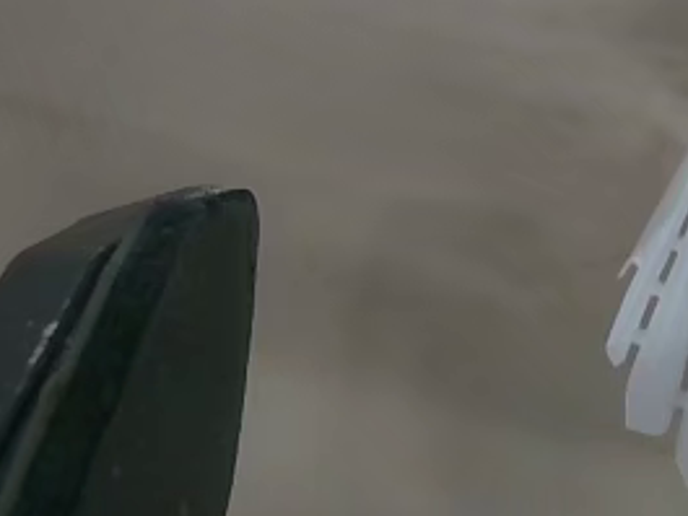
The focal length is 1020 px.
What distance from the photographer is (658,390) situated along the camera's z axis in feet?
0.409

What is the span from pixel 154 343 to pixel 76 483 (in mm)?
11

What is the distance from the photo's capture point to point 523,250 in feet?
0.466

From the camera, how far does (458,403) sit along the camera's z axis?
13.2 cm

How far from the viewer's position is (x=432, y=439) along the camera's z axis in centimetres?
13.0

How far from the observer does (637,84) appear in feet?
0.518

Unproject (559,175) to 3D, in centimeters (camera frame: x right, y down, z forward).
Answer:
(3.2, -1.2, 14.9)

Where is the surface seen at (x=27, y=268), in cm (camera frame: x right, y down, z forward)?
(-2.2, 0.0, 7.7)

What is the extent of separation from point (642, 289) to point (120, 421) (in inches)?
3.13

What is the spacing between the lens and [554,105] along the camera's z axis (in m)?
0.157

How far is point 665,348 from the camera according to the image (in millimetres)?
125

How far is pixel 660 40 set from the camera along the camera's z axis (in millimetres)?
164

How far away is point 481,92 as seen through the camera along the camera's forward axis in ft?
0.525

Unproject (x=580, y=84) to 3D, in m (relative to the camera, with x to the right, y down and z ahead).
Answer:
(0.038, -0.028, 0.159)
